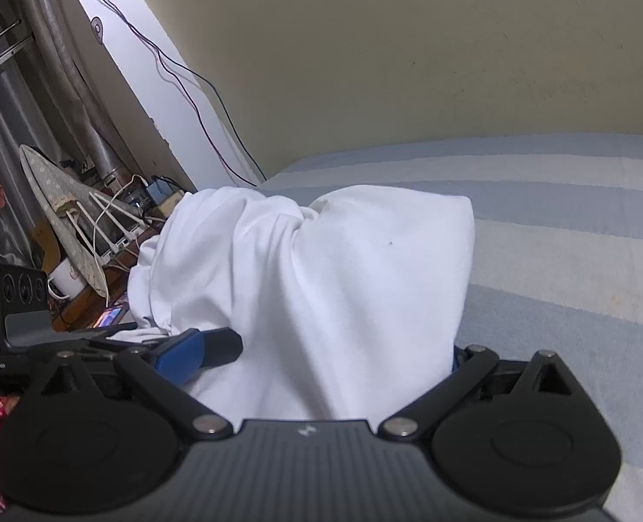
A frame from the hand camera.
What's the camera's distance to the striped sheet near (573, 236)? (in centimeters) A rough figure will do. Answer in a sentence.
Answer:
The distance between the lens and the striped sheet near (573, 236) is 19 cm.
If you measured from the camera, would the spot at pixel (131, 75) or the ironing board near (62, 201) be closer? Answer in a sentence.
Answer:
Of the spot at pixel (131, 75) and the ironing board near (62, 201), nearest the camera position is the ironing board near (62, 201).
Estimate depth: the spot at pixel (86, 99). (in centimeters) A rough figure will do. Answer in a sentence.
Answer:
The distance between the lens and the spot at pixel (86, 99) is 54 cm.
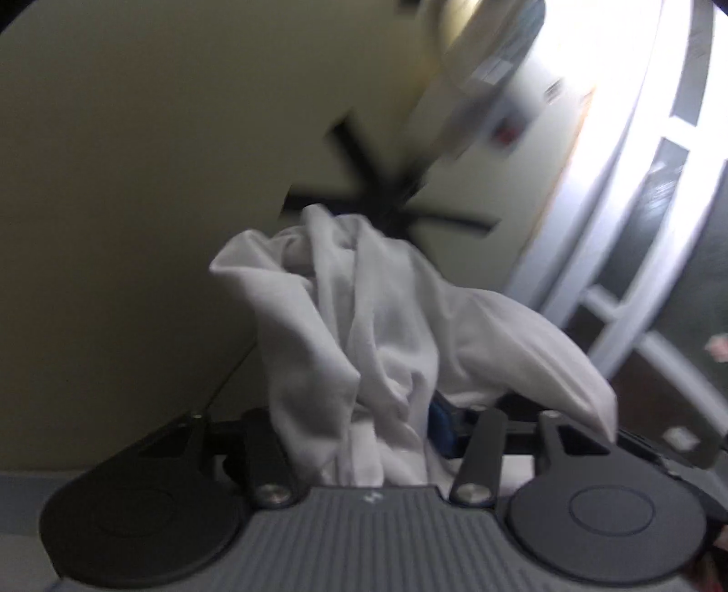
What's the camera's distance to the spot at pixel (158, 112)? (in centimeters) A rough figure will do. Answer in a sentence.
Answer:
The distance between the lens and the spot at pixel (158, 112) is 12 cm.
If you measured from the camera, would the spot at pixel (191, 348) or the pale yellow wall near (136, 181) be closer? Answer in a sentence.
Answer:
Of the spot at pixel (191, 348) and the pale yellow wall near (136, 181), nearest the camera position is the pale yellow wall near (136, 181).
Estimate depth: the spot at pixel (168, 363). (in centimeters) A rough figure will do. Answer in a sentence.
Answer:
The distance between the lens and the spot at pixel (168, 363) is 21 cm.
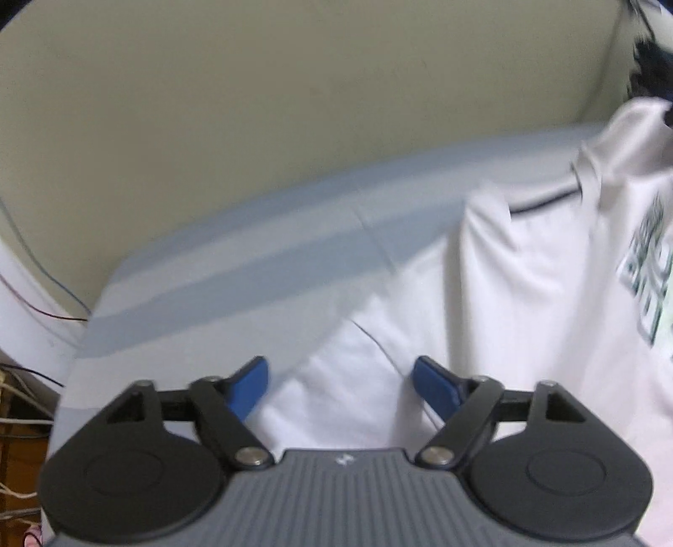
What's the camera's distance to the spot at pixel (89, 152)? (in centimeters) A rough figure will do. Answer in a sentence.
Answer:
The distance between the lens and the spot at pixel (89, 152) is 26 cm.
If you measured from the camera, would the spot at pixel (298, 43) or the spot at pixel (207, 182) be closer? Answer in a sentence.
Answer:
Of the spot at pixel (298, 43) and the spot at pixel (207, 182), nearest the camera position is the spot at pixel (298, 43).
Estimate depth: the spot at pixel (157, 165). (in centimeters) A rough figure will do. Answer in a sentence.
Answer:
The distance between the lens and the spot at pixel (157, 165) is 30 cm.
